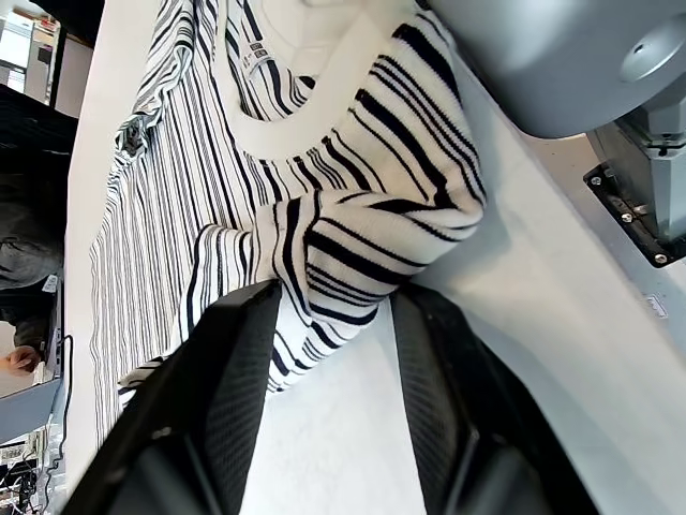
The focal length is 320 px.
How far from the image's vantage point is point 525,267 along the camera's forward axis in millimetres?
83

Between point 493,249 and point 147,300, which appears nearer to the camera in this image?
point 493,249

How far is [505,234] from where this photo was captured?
0.281 ft

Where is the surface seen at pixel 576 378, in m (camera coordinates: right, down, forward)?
(0.054, 0.024, 0.076)

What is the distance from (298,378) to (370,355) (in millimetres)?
38

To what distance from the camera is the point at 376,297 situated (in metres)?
0.090

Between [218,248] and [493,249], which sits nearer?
[493,249]

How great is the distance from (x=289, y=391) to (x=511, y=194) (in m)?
0.116

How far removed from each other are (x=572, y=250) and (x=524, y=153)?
2.8 centimetres

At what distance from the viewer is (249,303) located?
0.258 ft

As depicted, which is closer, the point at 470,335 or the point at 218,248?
the point at 470,335

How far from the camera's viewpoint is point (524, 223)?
0.272 ft

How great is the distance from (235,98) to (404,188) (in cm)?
13.8

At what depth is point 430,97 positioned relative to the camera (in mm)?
85

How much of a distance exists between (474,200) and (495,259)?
1.7cm

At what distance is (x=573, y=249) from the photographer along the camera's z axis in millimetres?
77

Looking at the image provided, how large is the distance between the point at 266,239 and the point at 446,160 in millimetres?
66

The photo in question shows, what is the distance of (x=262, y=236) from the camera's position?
12.1 centimetres

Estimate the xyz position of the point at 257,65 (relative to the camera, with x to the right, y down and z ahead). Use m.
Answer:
(-0.044, -0.106, 0.164)

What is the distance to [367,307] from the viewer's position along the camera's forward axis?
0.093 m

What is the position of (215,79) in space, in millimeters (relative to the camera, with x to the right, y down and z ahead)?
(-79, -120, 198)

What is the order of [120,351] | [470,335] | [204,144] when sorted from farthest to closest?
[120,351] > [204,144] > [470,335]

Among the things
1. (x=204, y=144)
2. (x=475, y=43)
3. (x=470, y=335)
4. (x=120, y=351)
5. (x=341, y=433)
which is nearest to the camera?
(x=470, y=335)
